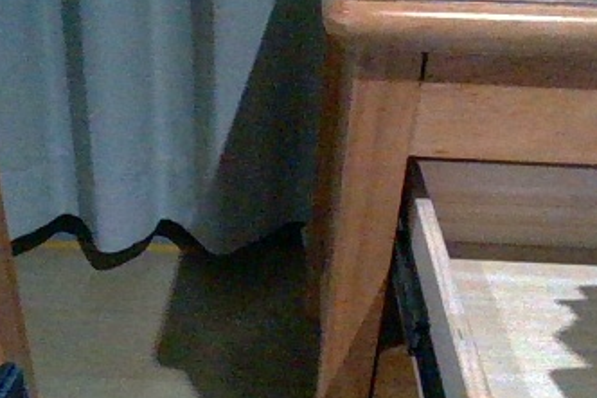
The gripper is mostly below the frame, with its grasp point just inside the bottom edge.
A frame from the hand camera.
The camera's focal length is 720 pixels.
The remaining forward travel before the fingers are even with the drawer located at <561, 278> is 29cm.
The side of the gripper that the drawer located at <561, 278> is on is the right.
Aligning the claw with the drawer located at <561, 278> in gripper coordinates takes 18cm to the right and 17cm down.
